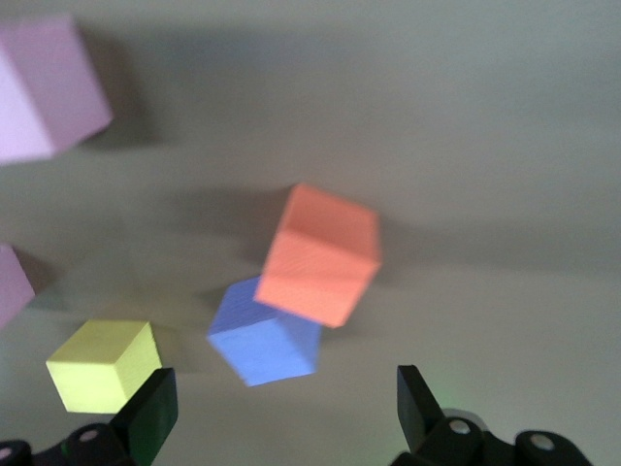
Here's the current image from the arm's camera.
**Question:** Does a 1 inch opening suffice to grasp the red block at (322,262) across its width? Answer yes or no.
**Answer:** No.

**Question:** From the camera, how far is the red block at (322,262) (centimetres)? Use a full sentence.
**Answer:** The red block at (322,262) appears at a camera distance of 22.3 centimetres.

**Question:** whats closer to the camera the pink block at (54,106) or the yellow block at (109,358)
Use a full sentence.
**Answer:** Checking the pink block at (54,106) against the yellow block at (109,358), the one with less depth is the pink block.

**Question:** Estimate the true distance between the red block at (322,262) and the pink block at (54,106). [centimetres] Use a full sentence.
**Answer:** The pink block at (54,106) lies at a distance from the red block at (322,262) of about 17.4 centimetres.

